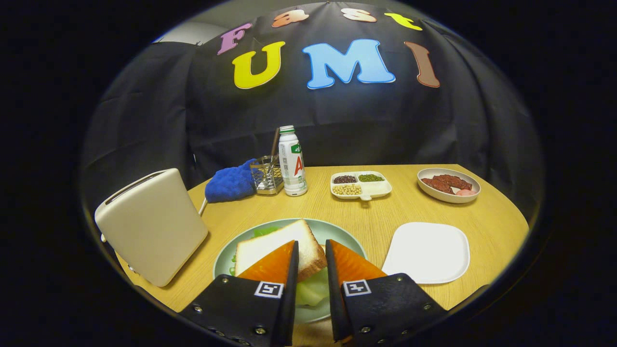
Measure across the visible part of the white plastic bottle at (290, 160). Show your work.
True size: about 5.9 cm
Endpoints: (279, 162), (302, 159)
Size in the image = sqrt((302 - 279)^2 + (162 - 159)^2) = 23 px
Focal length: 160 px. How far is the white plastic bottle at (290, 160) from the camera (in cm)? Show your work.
Distance = focal length * true size / size in the image = 160 * 5.9 / 23 = 41.0 cm
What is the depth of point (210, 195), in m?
0.40
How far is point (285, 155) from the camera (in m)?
0.38
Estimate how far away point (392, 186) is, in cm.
39.9
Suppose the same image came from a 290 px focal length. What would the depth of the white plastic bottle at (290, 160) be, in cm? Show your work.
Distance = focal length * true size / size in the image = 290 * 5.9 / 23 = 74.4 cm
